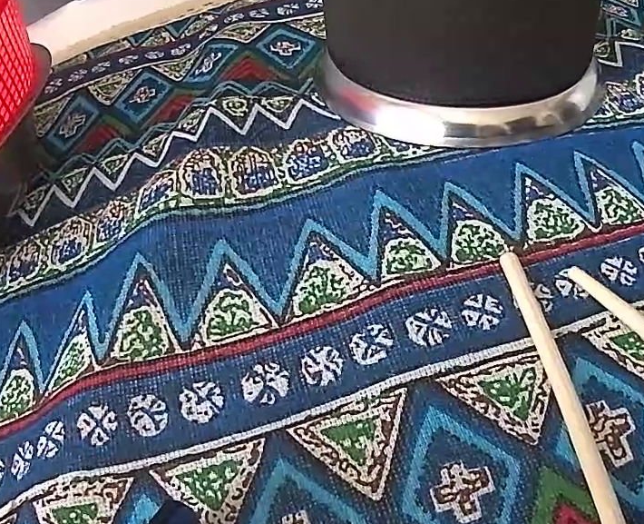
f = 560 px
<question>Estimate the camera's range to pixel 551,479. No need to be exact.</question>
<answer>4 inches</answer>
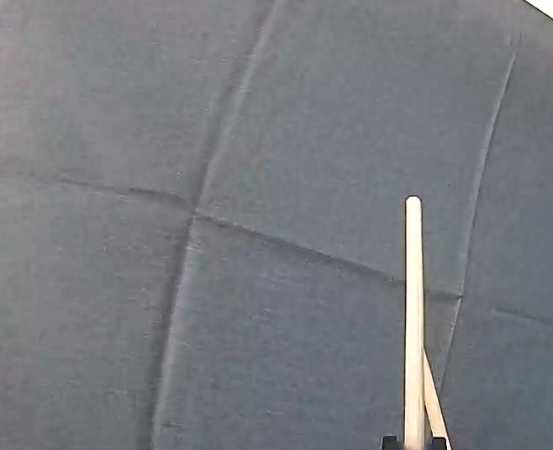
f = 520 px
<question>Estimate the camera's range to pixel 528,88. No need to be exact.</question>
<answer>16 inches</answer>
